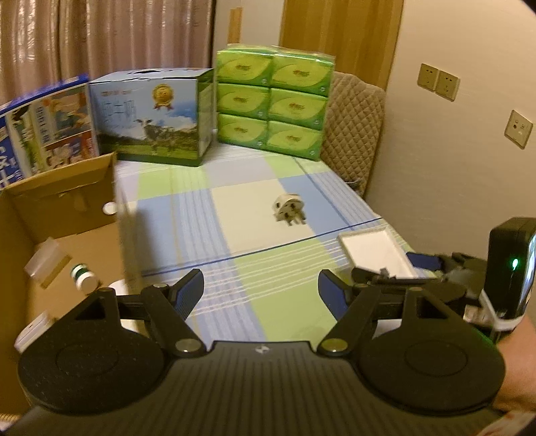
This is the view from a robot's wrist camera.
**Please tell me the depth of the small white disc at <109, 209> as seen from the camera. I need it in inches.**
Approx. 14.3 in

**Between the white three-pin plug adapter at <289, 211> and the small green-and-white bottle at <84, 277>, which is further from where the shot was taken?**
The white three-pin plug adapter

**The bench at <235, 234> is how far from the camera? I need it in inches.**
Approx. 15.7 in

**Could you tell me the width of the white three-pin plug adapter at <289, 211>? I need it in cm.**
Approx. 5.3 cm

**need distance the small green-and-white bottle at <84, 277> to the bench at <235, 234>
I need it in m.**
Approx. 0.240 m

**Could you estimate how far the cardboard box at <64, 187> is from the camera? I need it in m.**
Approx. 0.290 m

